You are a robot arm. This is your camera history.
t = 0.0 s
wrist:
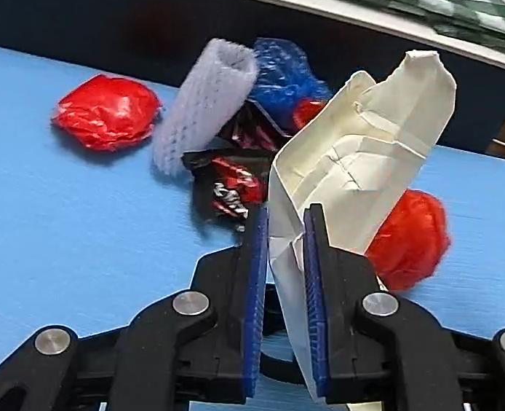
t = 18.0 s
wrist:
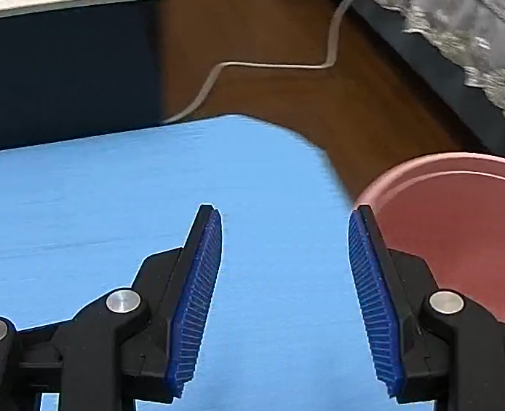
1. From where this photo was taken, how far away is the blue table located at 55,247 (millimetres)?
Approximately 228 mm
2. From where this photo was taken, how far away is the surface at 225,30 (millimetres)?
Approximately 982 mm
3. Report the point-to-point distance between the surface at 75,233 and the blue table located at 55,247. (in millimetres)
Approximately 14 mm
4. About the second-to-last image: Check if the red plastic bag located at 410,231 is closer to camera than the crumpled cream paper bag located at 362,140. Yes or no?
No
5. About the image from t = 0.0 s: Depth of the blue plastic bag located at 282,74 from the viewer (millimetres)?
Approximately 309 mm
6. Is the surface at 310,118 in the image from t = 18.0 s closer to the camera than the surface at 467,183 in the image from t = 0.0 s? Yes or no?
No
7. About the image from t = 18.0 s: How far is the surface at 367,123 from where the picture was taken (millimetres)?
Approximately 793 mm
